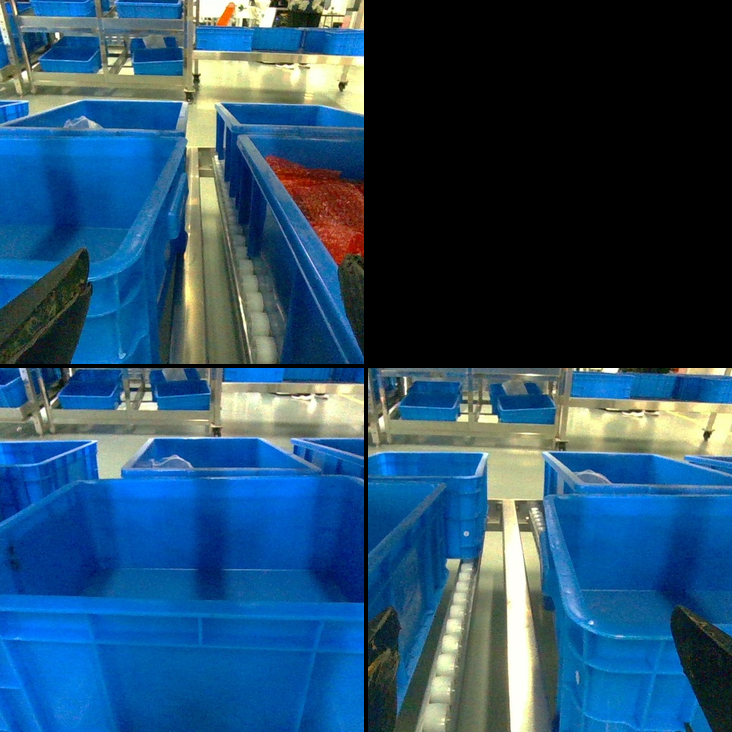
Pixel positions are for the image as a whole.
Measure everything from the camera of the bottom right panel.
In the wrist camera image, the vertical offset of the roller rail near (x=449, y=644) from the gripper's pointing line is 10 in down.
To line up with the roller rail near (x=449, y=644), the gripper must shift left.
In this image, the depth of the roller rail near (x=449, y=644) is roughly 17 in.
